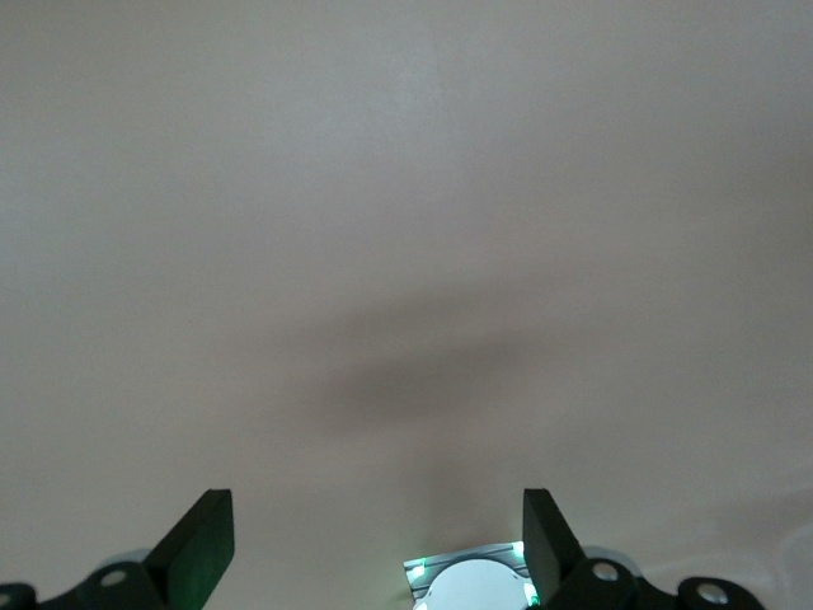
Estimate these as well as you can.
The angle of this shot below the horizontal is 76°.
